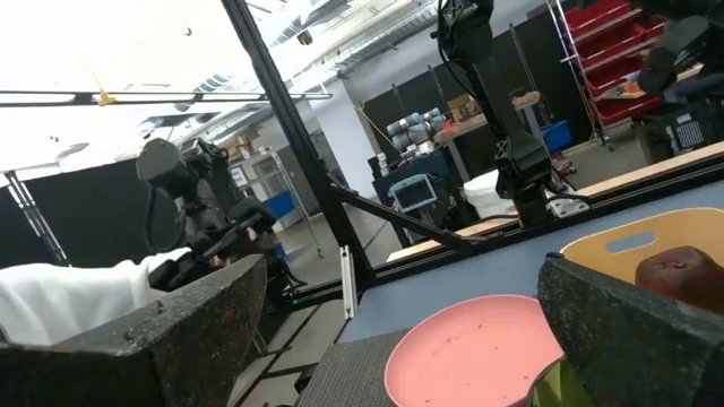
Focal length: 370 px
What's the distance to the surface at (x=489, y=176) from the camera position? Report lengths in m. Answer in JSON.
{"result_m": 2.44}
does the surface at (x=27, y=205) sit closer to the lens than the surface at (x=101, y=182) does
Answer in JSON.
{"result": true}
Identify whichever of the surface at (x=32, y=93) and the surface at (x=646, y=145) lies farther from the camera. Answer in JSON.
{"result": "surface at (x=646, y=145)"}
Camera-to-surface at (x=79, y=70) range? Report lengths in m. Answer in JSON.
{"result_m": 2.80}
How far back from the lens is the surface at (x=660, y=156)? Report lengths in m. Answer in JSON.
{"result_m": 2.54}
